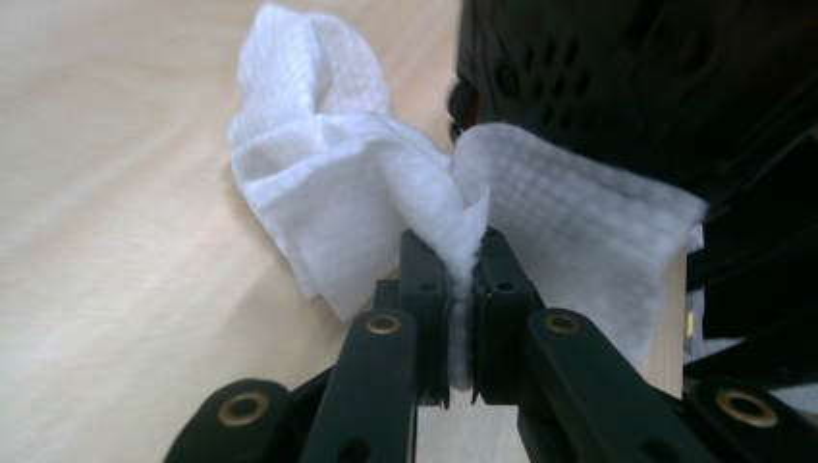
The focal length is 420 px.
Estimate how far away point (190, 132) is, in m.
0.135
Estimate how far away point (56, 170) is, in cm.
11.2
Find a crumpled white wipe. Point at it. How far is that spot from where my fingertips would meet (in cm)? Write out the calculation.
Where the fingertips would meet: pixel (444, 259), depth ~ 11.4 cm
Crumpled white wipe: pixel (355, 184), depth ~ 9.7 cm
Ahead = object depth - fingertip depth = 9.7 - 11.4 = -1.7 cm
Right of the fingertips ~ -2.2 cm
Down from the fingertips ~ -1.8 cm
Straight-line distance = sqrt(ahead**2 + right**2 + down**2) = sqrt((-1.7)**2 + (-2.2)**2 + (-1.8)**2) = 3.3 cm
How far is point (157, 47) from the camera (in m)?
0.143
